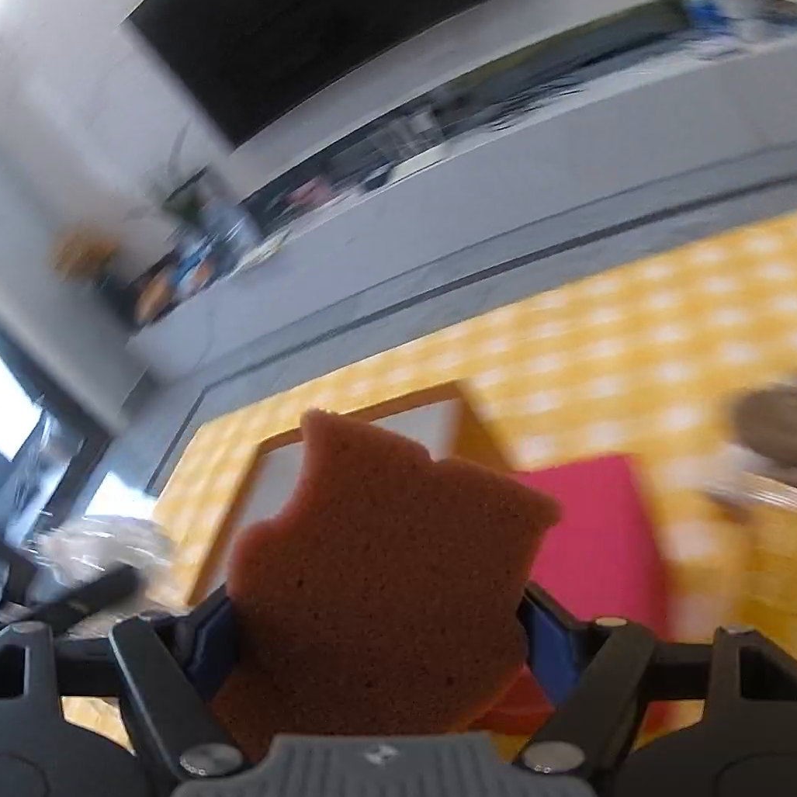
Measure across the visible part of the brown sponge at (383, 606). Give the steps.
Real size ≈ 6.2 cm
Endpoints: (228, 571), (524, 638)
Apparent size = sqrt((524 - 228)^2 + (638 - 571)^2) = 303 px
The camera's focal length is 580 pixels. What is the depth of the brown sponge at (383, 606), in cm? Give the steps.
Distance from the camera = focal length * real size / apparent size = 580 * 6.2 / 303 = 11.9 cm
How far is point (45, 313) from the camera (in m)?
2.450
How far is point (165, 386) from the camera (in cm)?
278.7
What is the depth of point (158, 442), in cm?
235.2
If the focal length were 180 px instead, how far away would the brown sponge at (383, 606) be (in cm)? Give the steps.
Distance from the camera = focal length * real size / apparent size = 180 * 6.2 / 303 = 3.7 cm
